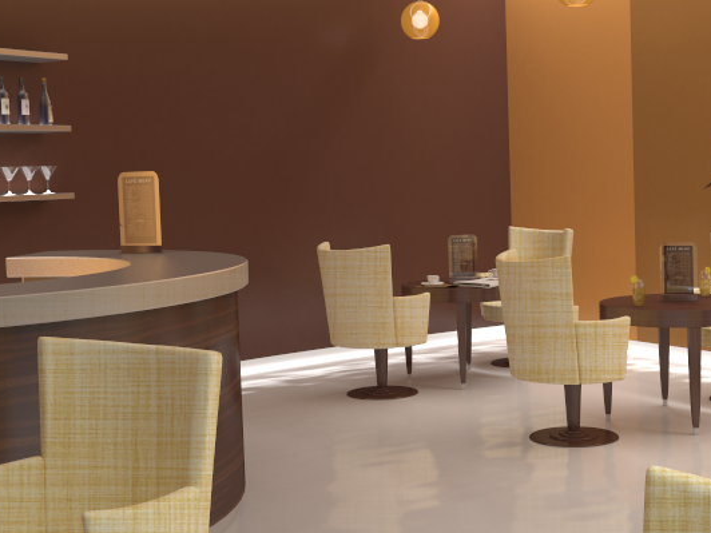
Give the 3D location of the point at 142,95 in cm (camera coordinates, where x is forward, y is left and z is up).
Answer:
(821, 148, 119)

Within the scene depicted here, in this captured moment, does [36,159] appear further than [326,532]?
Yes

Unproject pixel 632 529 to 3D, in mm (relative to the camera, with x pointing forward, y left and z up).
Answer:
(4759, -1112, -1055)

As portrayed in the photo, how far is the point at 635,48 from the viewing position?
8.97 meters

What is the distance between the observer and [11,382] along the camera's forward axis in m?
3.97

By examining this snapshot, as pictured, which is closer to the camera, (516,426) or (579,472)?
(579,472)

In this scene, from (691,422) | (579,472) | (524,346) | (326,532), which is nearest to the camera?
(326,532)

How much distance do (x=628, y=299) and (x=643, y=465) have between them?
4.51 feet

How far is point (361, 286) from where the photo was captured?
7515mm

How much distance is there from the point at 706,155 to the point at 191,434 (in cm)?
625

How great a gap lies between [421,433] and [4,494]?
3593 millimetres

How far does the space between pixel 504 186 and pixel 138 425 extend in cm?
727

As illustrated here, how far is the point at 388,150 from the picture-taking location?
381 inches

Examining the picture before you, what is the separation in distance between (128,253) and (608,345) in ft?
8.19

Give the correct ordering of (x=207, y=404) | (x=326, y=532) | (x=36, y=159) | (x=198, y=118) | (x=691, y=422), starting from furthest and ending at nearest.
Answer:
(x=198, y=118)
(x=36, y=159)
(x=691, y=422)
(x=326, y=532)
(x=207, y=404)

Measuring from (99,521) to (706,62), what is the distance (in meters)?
6.69

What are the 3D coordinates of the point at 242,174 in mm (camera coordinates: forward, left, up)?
(8847, 843, 689)

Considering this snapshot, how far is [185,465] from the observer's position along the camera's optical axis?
3.30 m

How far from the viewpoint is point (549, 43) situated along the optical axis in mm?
9798

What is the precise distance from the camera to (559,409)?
7183 mm

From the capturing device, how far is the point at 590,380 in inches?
239

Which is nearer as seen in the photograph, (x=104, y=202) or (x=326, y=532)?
(x=326, y=532)

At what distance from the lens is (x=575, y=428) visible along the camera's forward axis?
6388 mm
